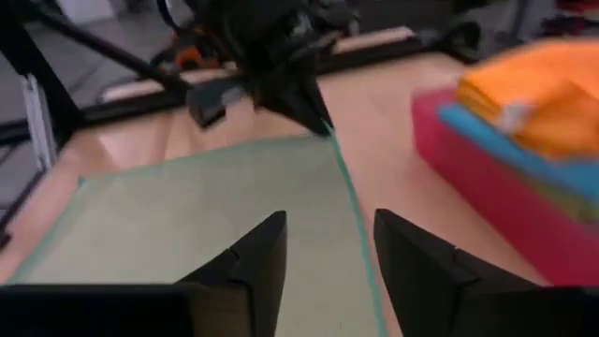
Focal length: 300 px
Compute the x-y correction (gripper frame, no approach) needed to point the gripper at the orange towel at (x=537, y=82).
180 mm right, 37 mm up
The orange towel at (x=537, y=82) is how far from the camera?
242 mm
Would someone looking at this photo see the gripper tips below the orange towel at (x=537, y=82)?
yes
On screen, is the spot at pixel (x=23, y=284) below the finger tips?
yes
